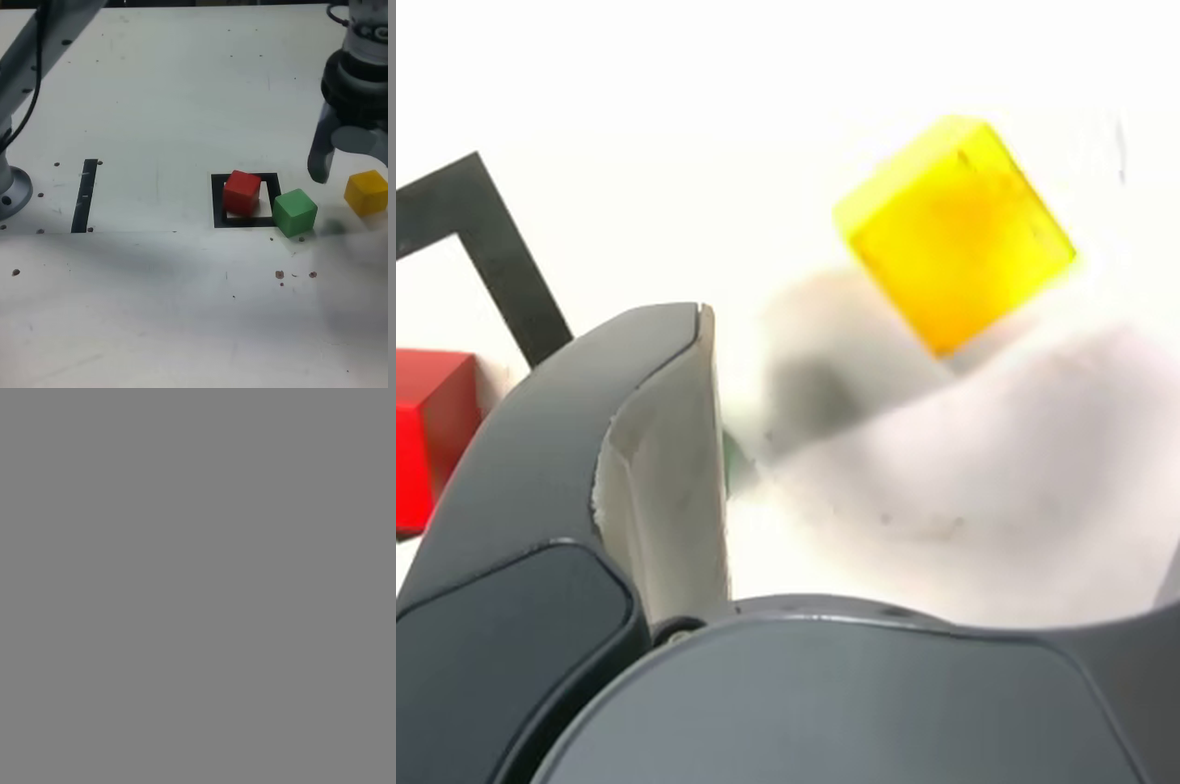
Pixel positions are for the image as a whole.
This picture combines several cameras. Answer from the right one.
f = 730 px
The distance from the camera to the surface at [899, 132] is 19.8cm.
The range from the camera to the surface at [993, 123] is 19.8cm.
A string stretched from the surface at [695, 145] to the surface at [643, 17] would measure 3.5cm.
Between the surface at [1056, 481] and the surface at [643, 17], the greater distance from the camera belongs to the surface at [1056, 481].
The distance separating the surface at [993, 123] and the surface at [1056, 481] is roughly 11.5cm.
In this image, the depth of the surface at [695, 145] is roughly 19.7cm.
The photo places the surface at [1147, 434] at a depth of 23.8cm.
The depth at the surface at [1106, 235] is 21.2cm.
